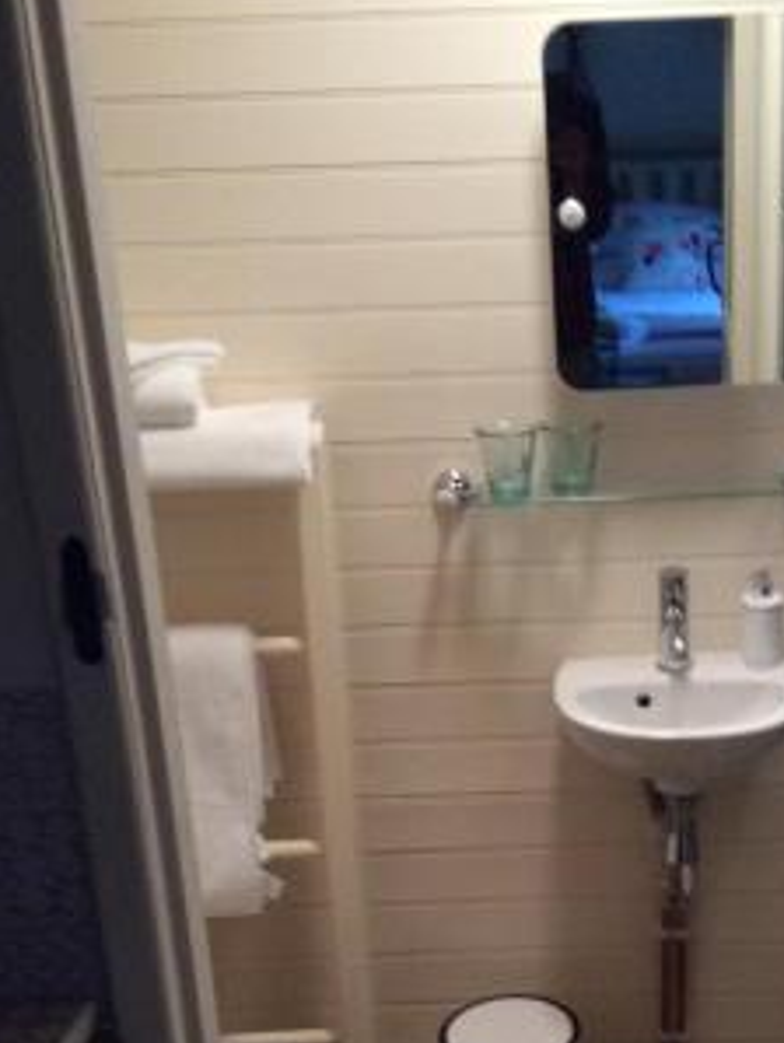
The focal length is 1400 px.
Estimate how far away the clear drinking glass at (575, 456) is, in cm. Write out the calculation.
Edge pixels: (570, 423), (570, 498)
Real size ≈ 12.8 cm
Size in the image = 498 − 423 = 75 px
Distance = focal length × real size / size in the image = 1400 × 12.8 / 75 = 238.9 cm
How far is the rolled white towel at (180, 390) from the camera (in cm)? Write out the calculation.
Edge pixels: (127, 355), (224, 355)
Real size ≈ 14.8 cm
Size in the image = 224 − 127 = 97 px
Distance = focal length × real size / size in the image = 1400 × 14.8 / 97 = 213.6 cm
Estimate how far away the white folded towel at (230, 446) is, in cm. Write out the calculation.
Edge pixels: (140, 449), (320, 438)
Real size ≈ 27.5 cm
Size in the image = √((320 − 140)² + (449 − 438)²) = 180 px
Distance = focal length × real size / size in the image = 1400 × 27.5 / 180 = 213.9 cm
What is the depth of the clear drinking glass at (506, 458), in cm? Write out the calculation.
Edge pixels: (506, 420), (506, 505)
Real size ≈ 14.2 cm
Size in the image = 505 − 420 = 85 px
Distance = focal length × real size / size in the image = 1400 × 14.2 / 85 = 233.9 cm
